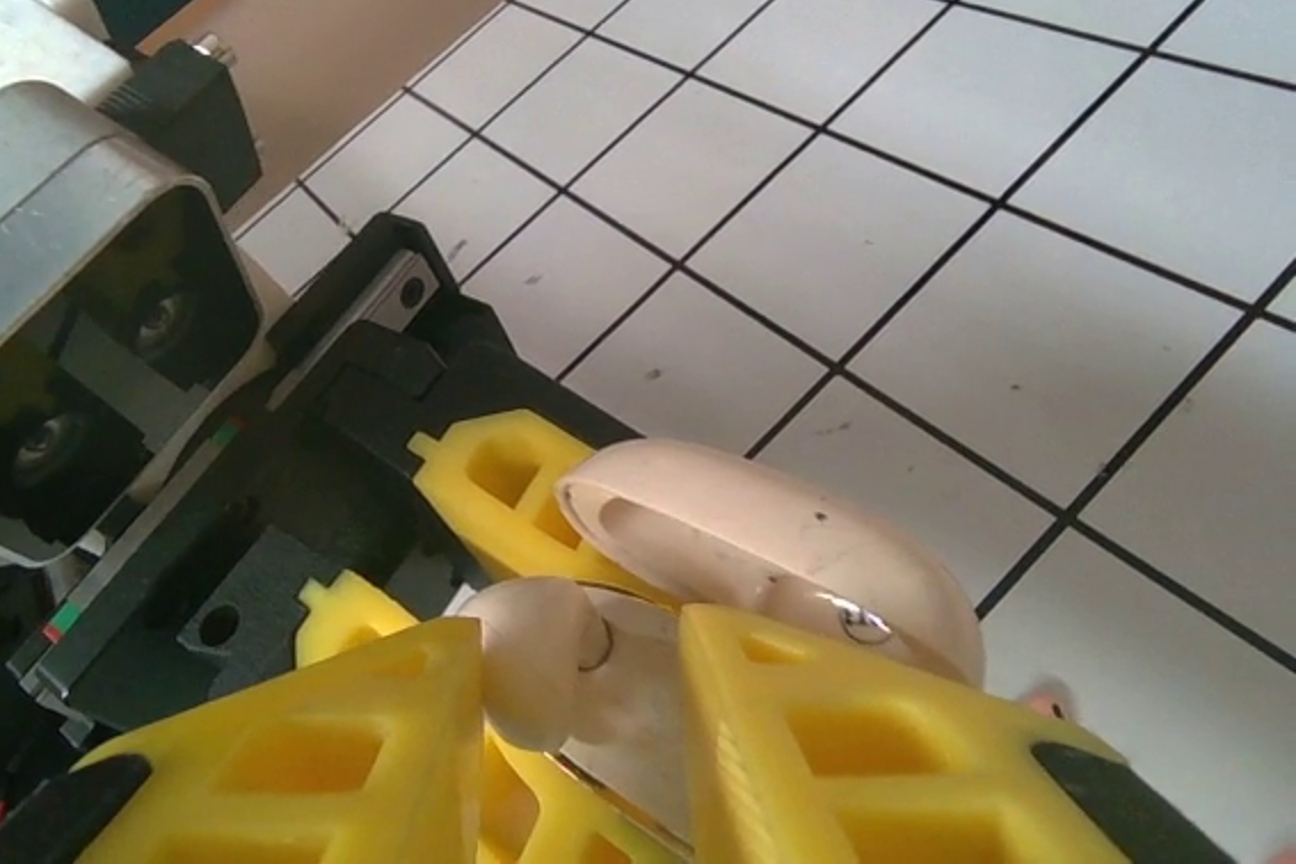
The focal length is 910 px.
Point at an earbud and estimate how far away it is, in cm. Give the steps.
Location: (547, 634)
Endpoints: (523, 579), (565, 740)
Apparent size = √((565 − 523)² + (740 − 579)²) = 166 px
Actual size ≈ 1.7 cm
Distance from the camera = focal length × actual size / apparent size = 910 × 1.7 / 166 = 9.3 cm
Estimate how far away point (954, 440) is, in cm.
32.6
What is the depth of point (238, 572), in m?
0.130
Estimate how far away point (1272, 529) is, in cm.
26.8
